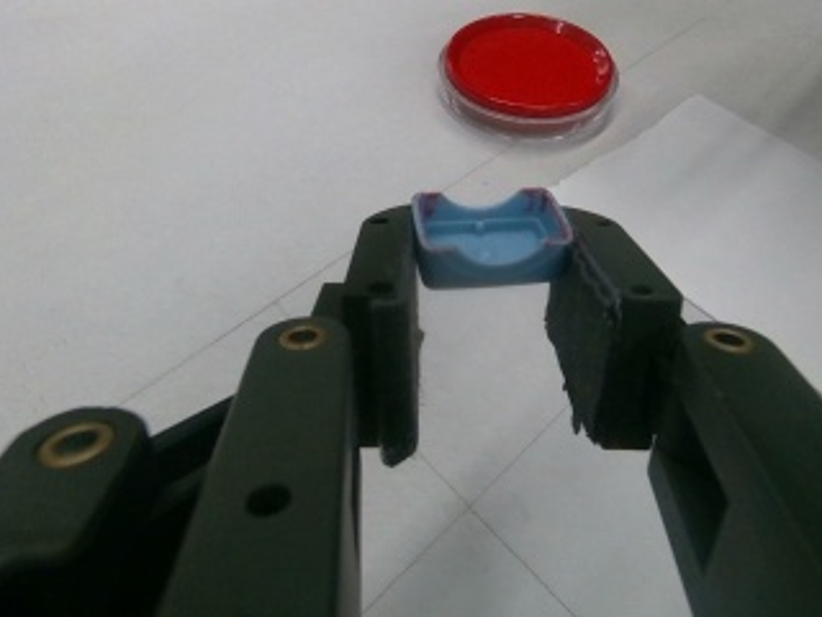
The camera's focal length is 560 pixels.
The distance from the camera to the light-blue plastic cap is 8 centimeters.
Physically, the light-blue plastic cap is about 2 centimeters in length.
